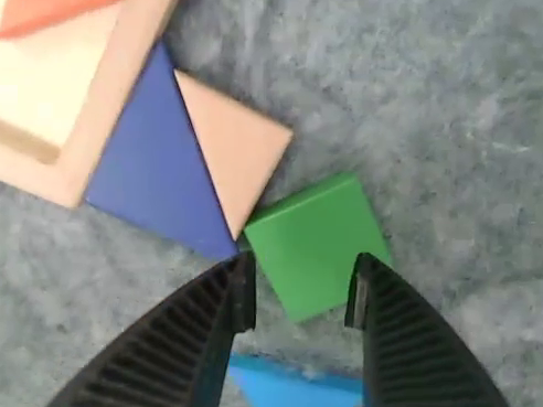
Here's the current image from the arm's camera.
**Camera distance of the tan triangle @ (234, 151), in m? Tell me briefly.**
Around 0.136 meters.

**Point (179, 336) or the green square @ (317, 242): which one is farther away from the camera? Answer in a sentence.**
The farther one is the green square @ (317, 242).

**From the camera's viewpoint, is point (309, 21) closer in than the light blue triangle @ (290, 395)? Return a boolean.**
true

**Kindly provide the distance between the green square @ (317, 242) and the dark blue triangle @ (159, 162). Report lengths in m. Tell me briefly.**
approx 0.050 meters

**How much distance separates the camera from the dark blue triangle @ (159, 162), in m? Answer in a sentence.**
The dark blue triangle @ (159, 162) sits about 0.135 meters away.

